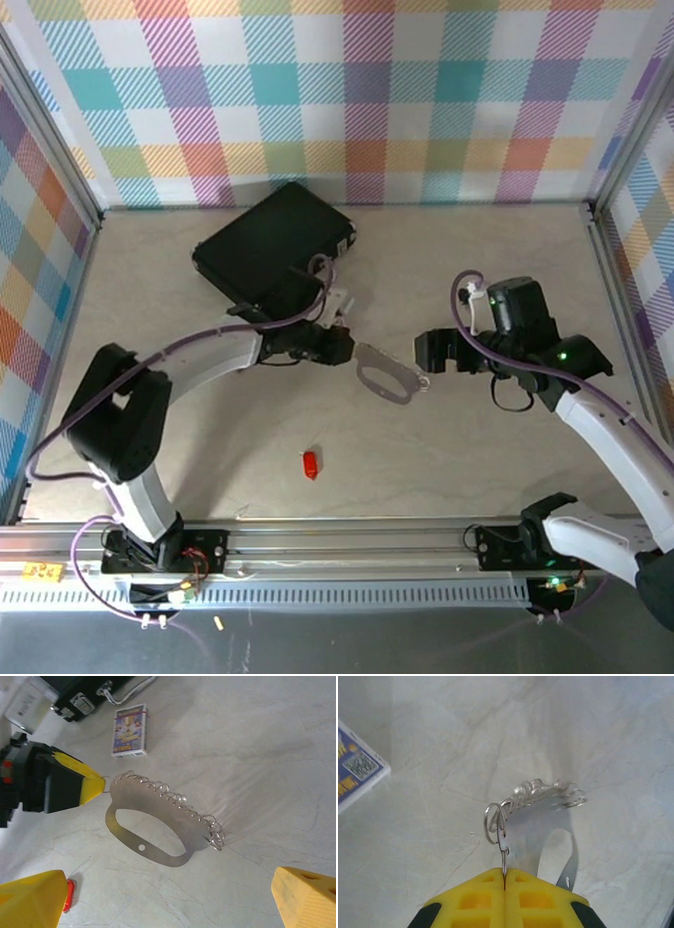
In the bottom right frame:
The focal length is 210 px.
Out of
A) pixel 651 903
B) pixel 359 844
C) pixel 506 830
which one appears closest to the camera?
pixel 359 844

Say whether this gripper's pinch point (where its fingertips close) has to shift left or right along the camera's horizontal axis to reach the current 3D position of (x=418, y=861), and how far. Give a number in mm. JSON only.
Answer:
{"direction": "left", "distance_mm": 64}

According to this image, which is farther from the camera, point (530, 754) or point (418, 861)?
point (530, 754)

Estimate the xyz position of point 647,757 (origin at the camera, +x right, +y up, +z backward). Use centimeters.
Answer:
(23.0, 7.2, -32.5)

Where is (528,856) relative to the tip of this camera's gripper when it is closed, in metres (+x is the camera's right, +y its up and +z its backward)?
(0.024, -0.018, -0.108)

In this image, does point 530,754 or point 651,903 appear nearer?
point 530,754

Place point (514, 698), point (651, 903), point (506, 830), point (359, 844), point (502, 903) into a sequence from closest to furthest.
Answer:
point (502, 903) < point (359, 844) < point (506, 830) < point (514, 698) < point (651, 903)

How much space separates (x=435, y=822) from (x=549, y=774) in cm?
12.9

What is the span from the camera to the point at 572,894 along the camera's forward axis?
0.069m

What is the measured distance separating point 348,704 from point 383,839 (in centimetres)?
9.8

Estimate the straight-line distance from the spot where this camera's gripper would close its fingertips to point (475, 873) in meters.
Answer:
0.090

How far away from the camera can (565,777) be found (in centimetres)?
23.6

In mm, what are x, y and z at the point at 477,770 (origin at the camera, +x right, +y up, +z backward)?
(-23, 29, -186)

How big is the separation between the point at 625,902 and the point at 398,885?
0.888ft

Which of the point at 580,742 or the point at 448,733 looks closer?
the point at 448,733

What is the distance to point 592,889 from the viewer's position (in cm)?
23.9

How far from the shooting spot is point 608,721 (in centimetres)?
28.6

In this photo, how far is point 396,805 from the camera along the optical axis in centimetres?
15.2

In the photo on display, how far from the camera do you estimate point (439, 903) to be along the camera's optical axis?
65 millimetres

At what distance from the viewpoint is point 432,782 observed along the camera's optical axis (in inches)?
6.53

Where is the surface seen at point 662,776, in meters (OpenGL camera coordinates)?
(0.266, 0.044, -0.341)

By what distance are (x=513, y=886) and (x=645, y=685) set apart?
428 millimetres

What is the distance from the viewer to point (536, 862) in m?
0.204

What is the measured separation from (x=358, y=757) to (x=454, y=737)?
7.5 centimetres

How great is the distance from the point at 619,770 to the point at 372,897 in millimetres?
311

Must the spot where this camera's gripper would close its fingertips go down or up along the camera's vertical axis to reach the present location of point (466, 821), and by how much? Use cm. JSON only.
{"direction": "up", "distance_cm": 1.9}

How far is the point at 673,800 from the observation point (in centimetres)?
35.2
